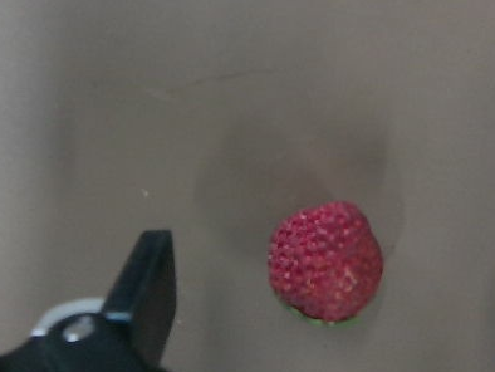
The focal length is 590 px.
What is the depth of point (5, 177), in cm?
17.7
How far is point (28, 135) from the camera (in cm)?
17.3
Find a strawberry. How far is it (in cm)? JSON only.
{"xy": [324, 259], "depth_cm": 15.3}
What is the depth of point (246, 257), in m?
0.181
